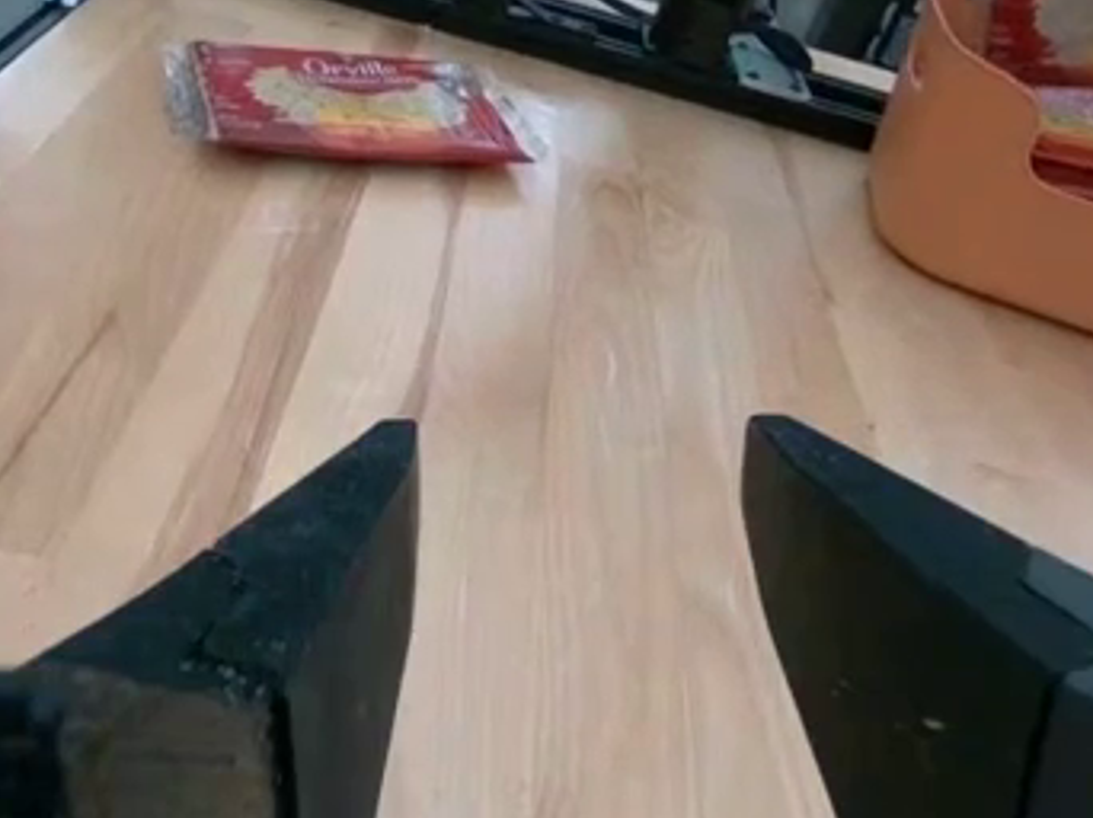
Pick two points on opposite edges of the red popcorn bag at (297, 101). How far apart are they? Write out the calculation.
True span: about 17.6 cm
Edges: (171, 91), (518, 120)
Span in pixels = sqrt((518 - 171)^2 + (120 - 91)^2) = 348 px
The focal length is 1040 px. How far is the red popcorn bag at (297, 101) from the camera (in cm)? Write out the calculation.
Distance from the camera = focal length * true span / span in pixels = 1040 * 17.6 / 348 = 52.6 cm
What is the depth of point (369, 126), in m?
0.497
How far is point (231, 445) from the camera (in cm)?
33.1
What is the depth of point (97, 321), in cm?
36.1
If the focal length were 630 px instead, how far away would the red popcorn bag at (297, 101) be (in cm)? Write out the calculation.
Distance from the camera = focal length * true span / span in pixels = 630 * 17.6 / 348 = 31.9 cm
